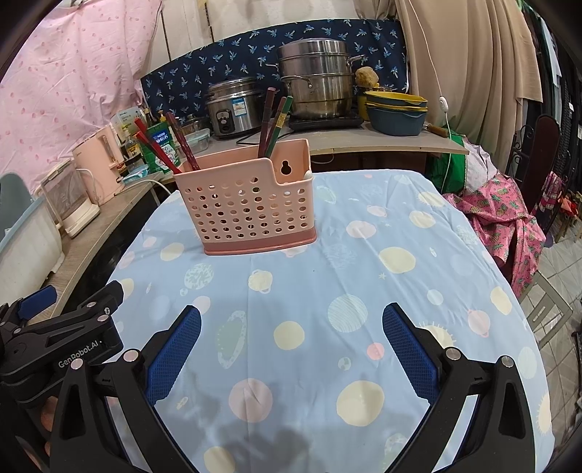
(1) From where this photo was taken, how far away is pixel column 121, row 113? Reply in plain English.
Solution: I'd estimate 30.3 inches.
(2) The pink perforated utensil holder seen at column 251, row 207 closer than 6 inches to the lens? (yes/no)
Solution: No.
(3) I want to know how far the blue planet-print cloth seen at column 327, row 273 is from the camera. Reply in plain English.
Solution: About 11.5 inches.
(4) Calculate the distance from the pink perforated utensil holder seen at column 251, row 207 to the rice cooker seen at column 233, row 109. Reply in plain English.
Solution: I'd say 27.9 inches.
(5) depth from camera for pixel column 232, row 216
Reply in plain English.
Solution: Roughly 12.0 inches.
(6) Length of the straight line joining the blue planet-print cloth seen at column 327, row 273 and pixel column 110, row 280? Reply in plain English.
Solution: They're about 16.1 inches apart.
